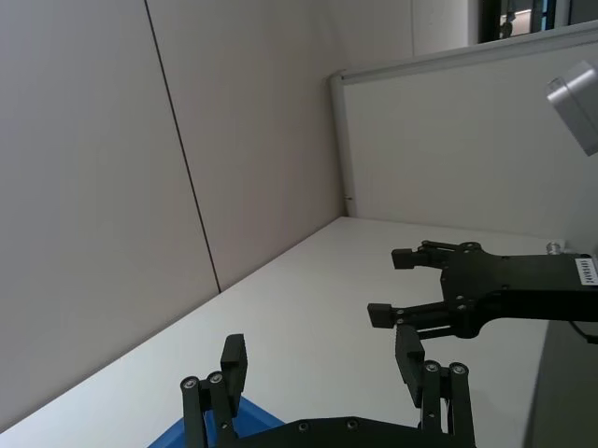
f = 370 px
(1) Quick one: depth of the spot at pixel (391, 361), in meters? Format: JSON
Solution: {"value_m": 0.453}
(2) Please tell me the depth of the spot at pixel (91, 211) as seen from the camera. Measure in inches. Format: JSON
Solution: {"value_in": 19.2}
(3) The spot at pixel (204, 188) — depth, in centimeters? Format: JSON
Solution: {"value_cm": 63.2}
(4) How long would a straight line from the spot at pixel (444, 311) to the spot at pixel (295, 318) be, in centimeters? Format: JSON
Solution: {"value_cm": 36.0}
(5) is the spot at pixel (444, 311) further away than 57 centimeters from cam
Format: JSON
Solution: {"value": false}
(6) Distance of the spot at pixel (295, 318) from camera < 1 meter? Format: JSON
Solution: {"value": true}
